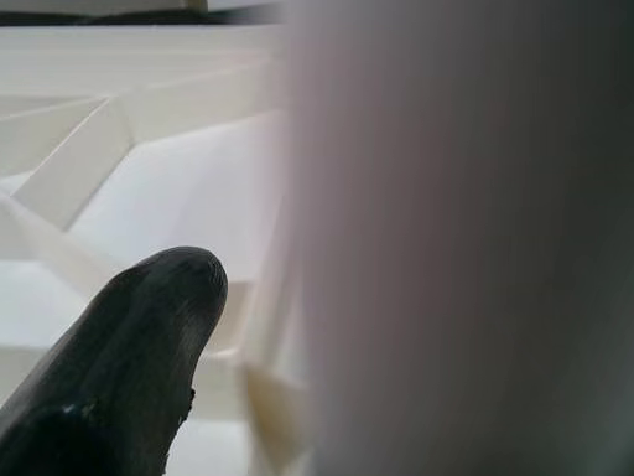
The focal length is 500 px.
**Question:** Using depth, how far is the point at 528,236 from the point at 404,117?
**Answer:** 3cm

**Question:** Please report the distance between the lens and the point at 365,107.
**Answer:** 10cm

**Question:** Give the 3D distance separating the point at 365,107 and the point at 602,371.
**Answer:** 7cm

